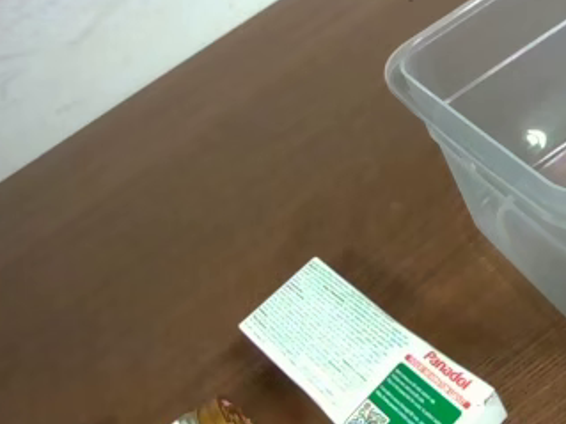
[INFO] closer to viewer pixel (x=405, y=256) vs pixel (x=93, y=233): pixel (x=405, y=256)
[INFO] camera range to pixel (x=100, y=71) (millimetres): 603
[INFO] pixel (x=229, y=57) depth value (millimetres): 576
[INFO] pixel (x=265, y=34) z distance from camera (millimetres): 574
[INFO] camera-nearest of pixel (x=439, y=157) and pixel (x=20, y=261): pixel (x=439, y=157)
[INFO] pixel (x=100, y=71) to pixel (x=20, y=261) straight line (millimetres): 208
